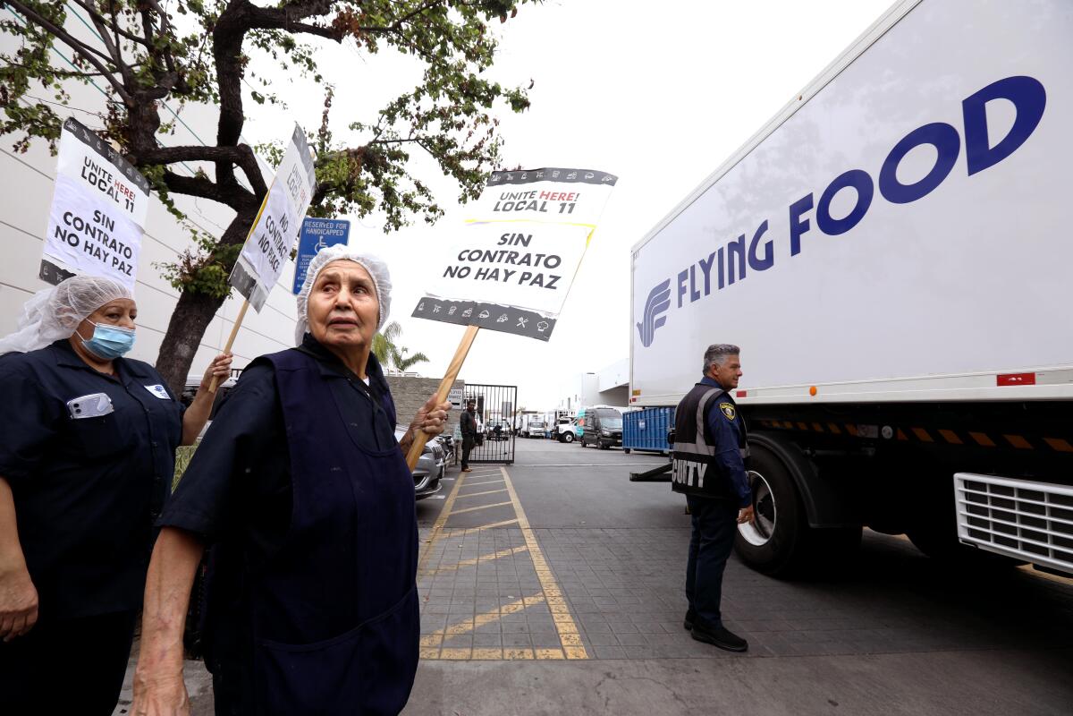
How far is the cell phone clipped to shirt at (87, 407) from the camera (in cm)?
185.7
